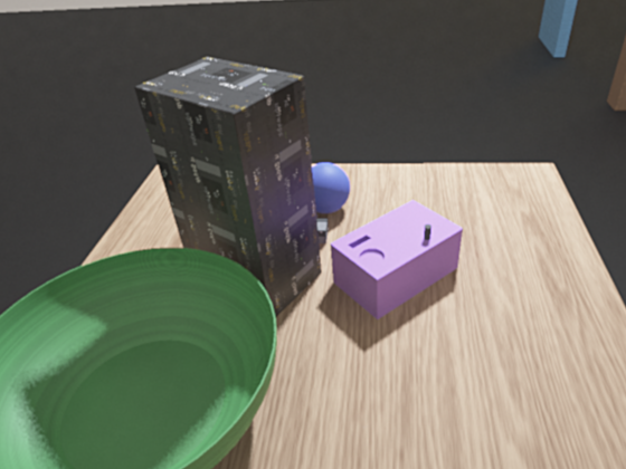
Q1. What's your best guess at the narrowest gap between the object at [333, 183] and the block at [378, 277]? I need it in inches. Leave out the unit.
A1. 3

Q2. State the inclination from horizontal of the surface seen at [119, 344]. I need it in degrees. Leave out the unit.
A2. 32

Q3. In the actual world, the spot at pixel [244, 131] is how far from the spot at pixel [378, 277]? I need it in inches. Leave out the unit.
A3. 6

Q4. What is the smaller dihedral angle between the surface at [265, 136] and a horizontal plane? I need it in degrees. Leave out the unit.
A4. 90

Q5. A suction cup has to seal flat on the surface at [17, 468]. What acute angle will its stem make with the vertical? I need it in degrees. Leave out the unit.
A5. 41

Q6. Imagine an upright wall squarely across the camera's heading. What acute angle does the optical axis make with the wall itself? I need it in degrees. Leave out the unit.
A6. 53

